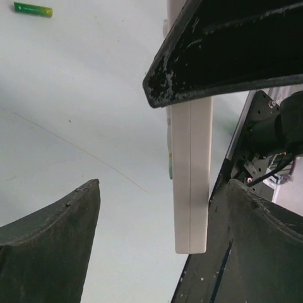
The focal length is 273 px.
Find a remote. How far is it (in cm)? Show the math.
Location: (191, 177)
Endpoints: (173, 175), (209, 175)
Apparent size = 209 - 173 = 36 px
True size ≈ 1.8 cm
Distance = focal length * true size / apparent size = 273 * 1.8 / 36 = 13.7 cm
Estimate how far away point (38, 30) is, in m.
0.337
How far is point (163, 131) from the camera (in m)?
0.398
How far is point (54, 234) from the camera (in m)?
0.088
